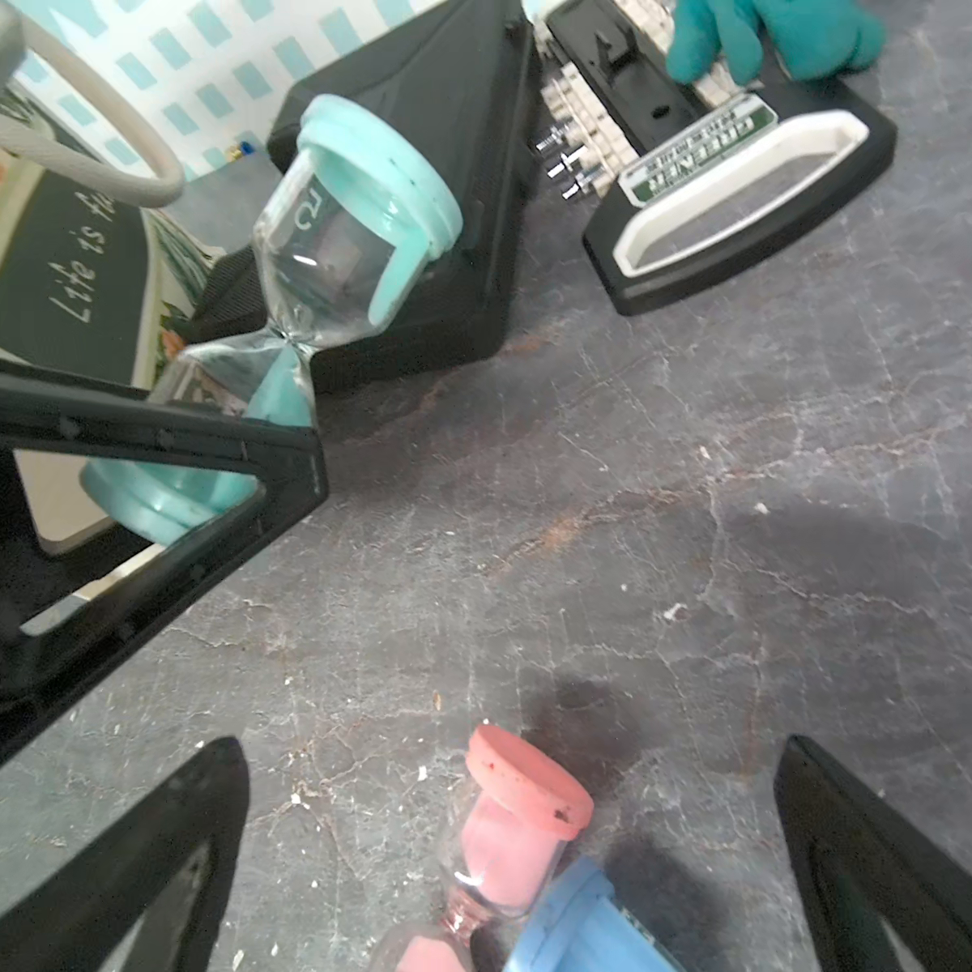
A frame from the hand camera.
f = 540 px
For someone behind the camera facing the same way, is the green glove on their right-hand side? yes
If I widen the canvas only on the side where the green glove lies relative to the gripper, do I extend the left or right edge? right
